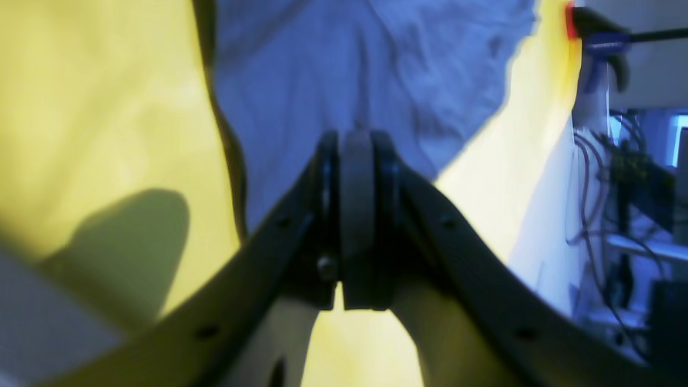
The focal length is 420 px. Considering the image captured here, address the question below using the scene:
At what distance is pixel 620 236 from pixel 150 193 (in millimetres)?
1340

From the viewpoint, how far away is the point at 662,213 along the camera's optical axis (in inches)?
44.18

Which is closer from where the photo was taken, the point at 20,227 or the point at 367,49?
the point at 20,227

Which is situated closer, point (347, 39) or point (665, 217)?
point (347, 39)

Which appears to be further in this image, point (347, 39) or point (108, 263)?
point (347, 39)

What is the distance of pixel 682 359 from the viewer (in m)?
0.815

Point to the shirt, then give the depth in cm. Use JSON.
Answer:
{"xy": [368, 37], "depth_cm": 26.1}

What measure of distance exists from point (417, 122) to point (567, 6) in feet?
1.626

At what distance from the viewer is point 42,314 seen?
14.6cm

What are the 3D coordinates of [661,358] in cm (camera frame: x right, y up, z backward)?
(64.3, -33.3, -83.7)

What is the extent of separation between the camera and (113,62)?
0.495 feet

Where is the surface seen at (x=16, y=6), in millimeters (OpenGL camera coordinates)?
(-98, 56, -127)

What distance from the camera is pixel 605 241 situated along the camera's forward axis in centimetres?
109.9

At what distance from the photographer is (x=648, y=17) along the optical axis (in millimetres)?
666

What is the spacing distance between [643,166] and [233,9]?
1.291m

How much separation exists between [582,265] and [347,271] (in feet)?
3.245

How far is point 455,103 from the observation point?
0.363 meters

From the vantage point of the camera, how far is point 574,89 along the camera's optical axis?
687 mm
